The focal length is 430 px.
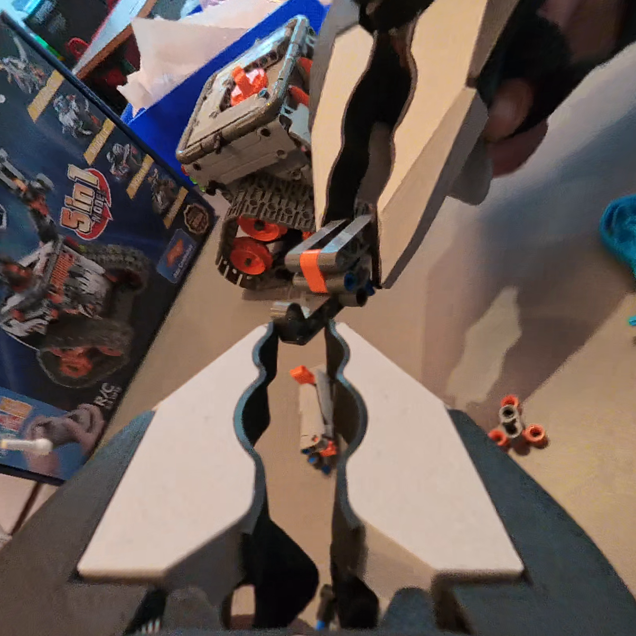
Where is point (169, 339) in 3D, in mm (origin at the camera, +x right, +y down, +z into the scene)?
(-148, 25, 415)

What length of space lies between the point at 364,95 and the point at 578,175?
151 mm

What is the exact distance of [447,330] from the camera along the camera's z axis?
24.9 centimetres

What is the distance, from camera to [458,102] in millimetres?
143

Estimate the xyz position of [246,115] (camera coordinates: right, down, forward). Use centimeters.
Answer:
(-4.4, -11.8, 27.1)

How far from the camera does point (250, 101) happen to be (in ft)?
0.910

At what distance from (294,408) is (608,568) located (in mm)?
231

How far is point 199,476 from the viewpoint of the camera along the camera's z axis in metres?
0.074

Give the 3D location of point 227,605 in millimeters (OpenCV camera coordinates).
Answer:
(-51, 163, 219)

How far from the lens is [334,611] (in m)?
0.195

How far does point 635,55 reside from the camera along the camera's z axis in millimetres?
284

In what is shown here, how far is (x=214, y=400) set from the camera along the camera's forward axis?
95mm

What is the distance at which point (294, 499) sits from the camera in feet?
0.797

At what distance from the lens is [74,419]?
0.376m
